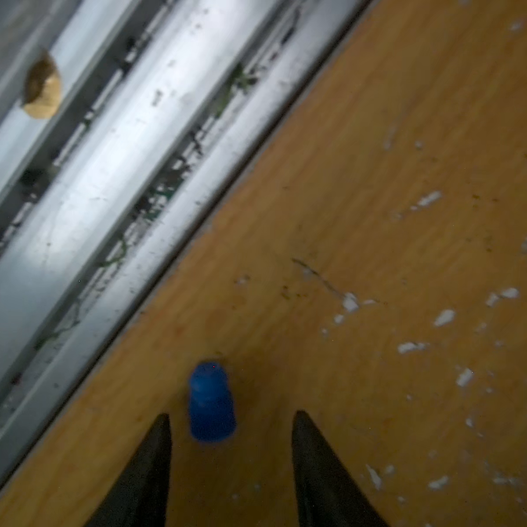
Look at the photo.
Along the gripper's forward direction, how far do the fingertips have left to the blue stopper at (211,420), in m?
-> 0.007 metres
